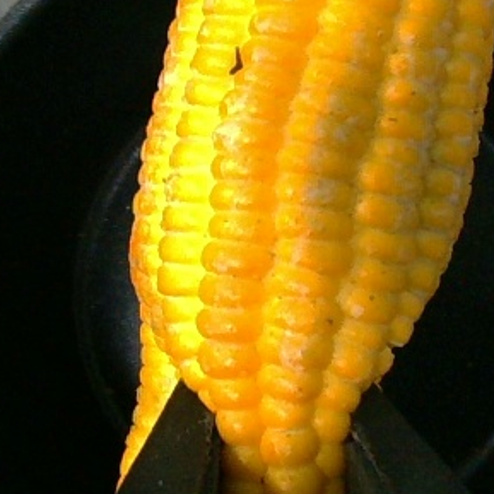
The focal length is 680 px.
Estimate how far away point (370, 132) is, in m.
0.09
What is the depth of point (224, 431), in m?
0.08
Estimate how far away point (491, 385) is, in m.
0.20
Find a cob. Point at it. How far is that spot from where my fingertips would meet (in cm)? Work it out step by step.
Where the fingertips would meet: pixel (247, 367), depth ≈ 10.0 cm
Cob: pixel (317, 122), depth ≈ 8.4 cm
Ahead = object depth − fingertip depth = 8.4 − 10.0 = -1.6 cm
Right of the fingertips ≈ 0.7 cm
Down from the fingertips ≈ -3.4 cm
Distance = √(ahead² + right² + down²) = √((-1.6)² + 0.7² + (-3.4)²) = 3.8 cm
